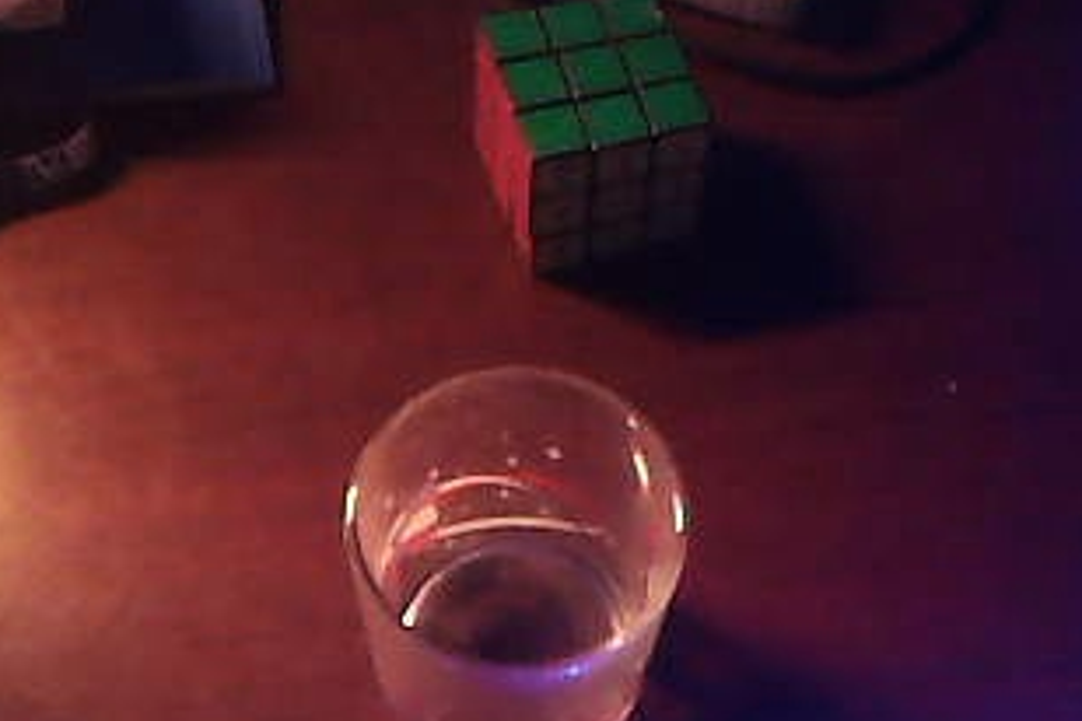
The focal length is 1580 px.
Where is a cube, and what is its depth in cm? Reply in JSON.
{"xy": [590, 120], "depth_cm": 47.3}
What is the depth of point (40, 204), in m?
0.500
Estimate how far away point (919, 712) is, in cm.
45.9
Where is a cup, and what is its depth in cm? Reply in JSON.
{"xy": [512, 505], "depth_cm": 44.1}
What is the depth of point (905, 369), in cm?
51.9
